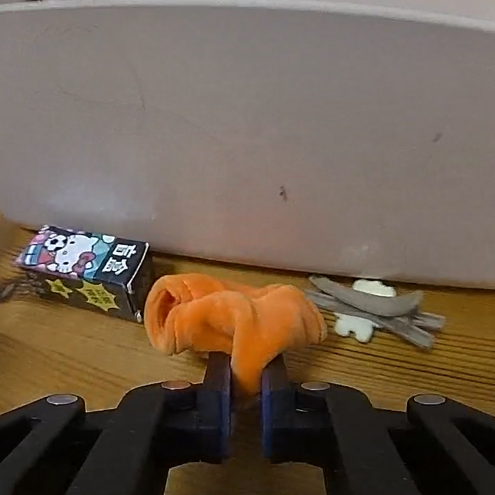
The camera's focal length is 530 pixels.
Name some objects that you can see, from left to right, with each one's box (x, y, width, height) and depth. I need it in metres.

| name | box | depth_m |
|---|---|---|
| small black box | [16, 226, 138, 96] | 0.192 |
| gray hair clip | [305, 276, 140, 74] | 0.193 |

